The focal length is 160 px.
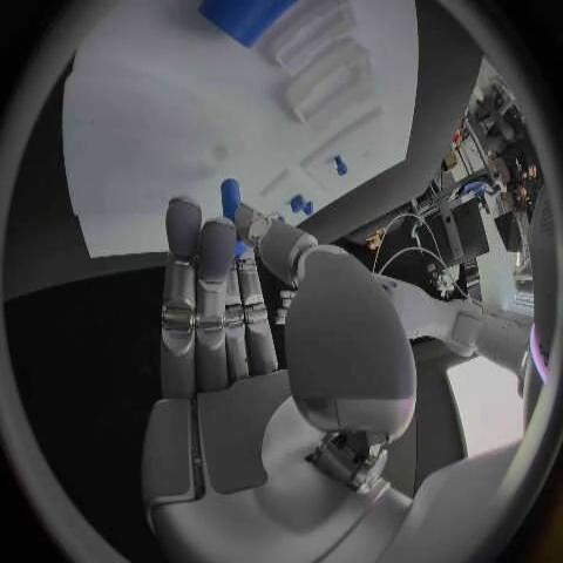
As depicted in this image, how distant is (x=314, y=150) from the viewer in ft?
0.521

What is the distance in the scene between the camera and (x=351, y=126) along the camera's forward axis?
130 millimetres

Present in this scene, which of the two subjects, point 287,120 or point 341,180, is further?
point 341,180

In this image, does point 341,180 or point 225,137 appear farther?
point 341,180

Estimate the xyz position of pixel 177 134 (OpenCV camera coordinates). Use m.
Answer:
(-0.077, -0.091, 0.087)

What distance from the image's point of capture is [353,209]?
400mm

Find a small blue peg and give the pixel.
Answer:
(230, 196)

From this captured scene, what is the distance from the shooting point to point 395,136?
15.1 centimetres

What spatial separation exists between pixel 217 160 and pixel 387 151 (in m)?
0.251

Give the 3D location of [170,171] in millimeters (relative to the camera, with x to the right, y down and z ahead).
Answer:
(-99, -81, 113)

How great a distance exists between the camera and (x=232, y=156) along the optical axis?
13.3cm

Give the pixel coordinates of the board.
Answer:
(153, 107)

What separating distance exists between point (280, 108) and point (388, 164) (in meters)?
0.243

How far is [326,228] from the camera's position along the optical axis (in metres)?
0.490

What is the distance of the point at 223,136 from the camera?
0.358 ft

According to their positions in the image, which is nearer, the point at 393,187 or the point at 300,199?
the point at 300,199

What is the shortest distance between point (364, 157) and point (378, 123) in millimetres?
59

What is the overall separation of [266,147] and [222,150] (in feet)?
0.147

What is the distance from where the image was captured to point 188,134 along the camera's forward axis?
92mm
